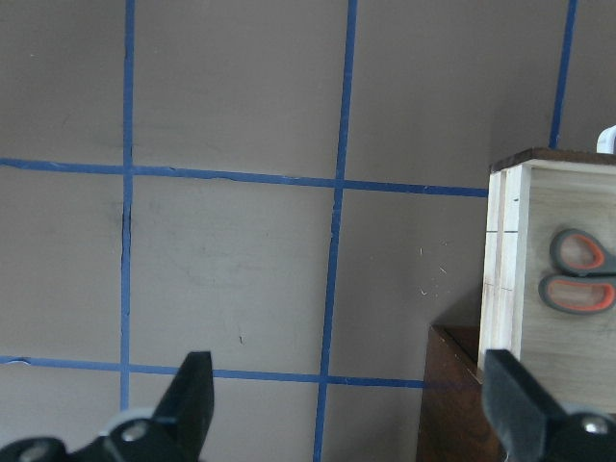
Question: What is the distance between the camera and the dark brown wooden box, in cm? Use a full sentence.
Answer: From where the picture was taken, the dark brown wooden box is about 45.1 cm away.

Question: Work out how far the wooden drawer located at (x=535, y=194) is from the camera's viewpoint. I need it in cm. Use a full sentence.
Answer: The wooden drawer located at (x=535, y=194) appears at a camera distance of 39.4 cm.

